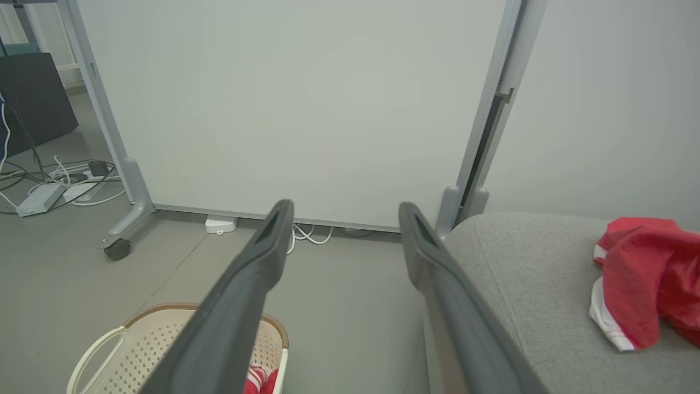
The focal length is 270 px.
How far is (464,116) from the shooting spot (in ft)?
2.054

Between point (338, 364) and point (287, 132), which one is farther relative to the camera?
point (287, 132)

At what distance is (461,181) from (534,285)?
17.63 inches

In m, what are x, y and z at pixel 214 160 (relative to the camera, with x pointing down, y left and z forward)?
(-0.097, 0.376, 0.753)

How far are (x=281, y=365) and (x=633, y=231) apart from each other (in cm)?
45.0

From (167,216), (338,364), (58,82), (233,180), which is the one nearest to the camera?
(338,364)

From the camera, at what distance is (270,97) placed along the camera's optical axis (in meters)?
0.646

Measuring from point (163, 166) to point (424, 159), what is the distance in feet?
2.452

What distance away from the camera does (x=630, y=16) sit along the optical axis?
477mm

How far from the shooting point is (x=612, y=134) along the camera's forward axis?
23.56 inches

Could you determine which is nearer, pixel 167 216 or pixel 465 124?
pixel 465 124

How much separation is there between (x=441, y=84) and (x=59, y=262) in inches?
44.73

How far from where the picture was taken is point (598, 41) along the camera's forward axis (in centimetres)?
50.9

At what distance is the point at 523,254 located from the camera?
345mm

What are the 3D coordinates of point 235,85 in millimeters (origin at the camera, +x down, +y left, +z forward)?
(-264, 268, 638)

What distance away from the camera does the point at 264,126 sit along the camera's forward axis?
686mm

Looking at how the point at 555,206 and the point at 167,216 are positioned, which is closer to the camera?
the point at 555,206

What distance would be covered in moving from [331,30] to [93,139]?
5.792 feet

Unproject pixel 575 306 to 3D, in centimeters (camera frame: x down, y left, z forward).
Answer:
(11.7, -23.7, 26.8)

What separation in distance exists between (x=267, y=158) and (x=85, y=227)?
70.4 cm

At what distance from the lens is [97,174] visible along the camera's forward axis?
109.6cm

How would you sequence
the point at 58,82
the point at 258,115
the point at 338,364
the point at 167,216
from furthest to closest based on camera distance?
the point at 58,82 > the point at 167,216 > the point at 258,115 > the point at 338,364

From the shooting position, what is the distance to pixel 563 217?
43.3 centimetres
